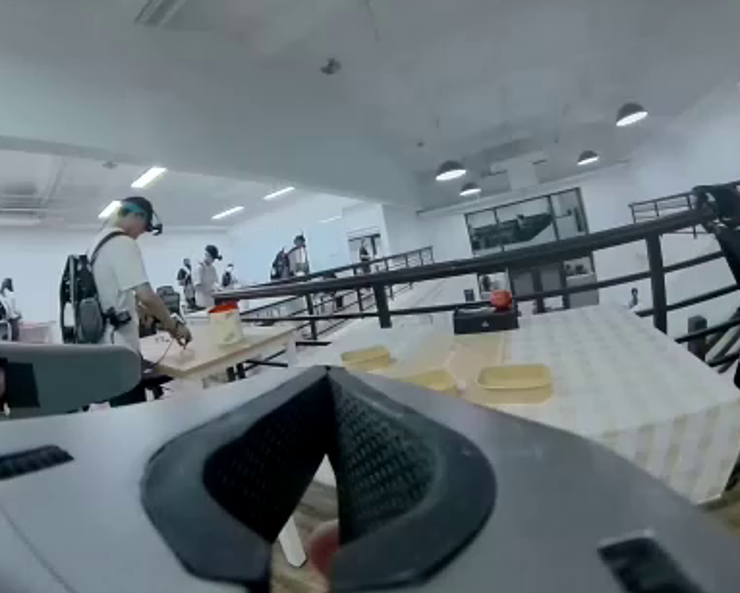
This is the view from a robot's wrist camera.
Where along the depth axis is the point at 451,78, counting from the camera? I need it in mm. Close to 3551 mm.
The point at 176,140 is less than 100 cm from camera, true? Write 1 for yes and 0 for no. 0
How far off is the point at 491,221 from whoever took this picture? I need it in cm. About 611 cm.
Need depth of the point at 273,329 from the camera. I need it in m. It's roughly 1.93 m from the lens.
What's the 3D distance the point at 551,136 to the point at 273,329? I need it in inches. It comes to 283 in.
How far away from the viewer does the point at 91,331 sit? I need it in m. Approximately 1.27 m.
